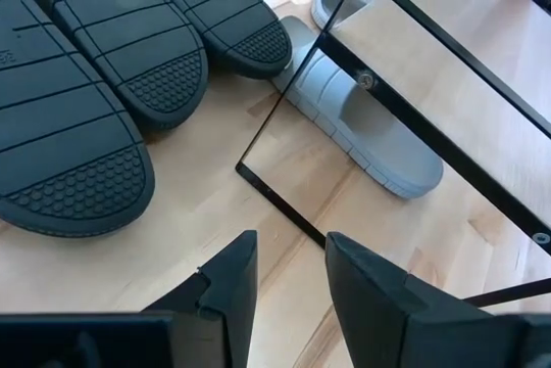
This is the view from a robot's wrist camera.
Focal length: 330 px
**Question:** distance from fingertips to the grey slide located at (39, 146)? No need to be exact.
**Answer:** Approximately 17 centimetres.

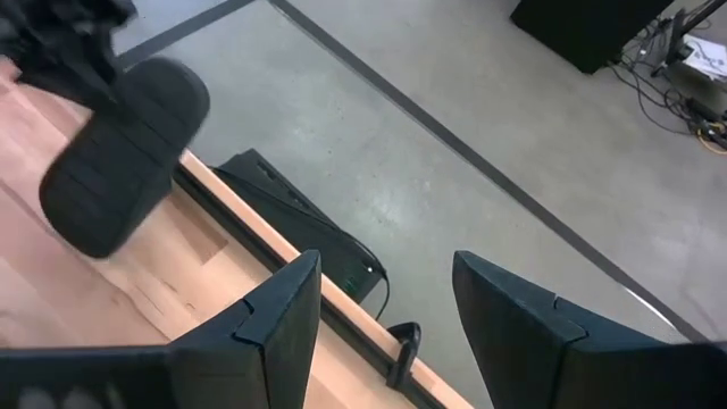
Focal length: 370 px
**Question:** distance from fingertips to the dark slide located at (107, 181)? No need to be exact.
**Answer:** Approximately 34 centimetres.

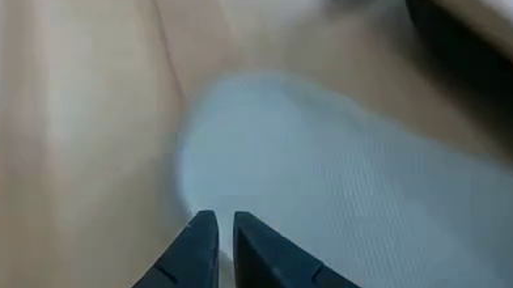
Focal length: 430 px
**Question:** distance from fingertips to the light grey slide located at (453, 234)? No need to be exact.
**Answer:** Approximately 9 centimetres.

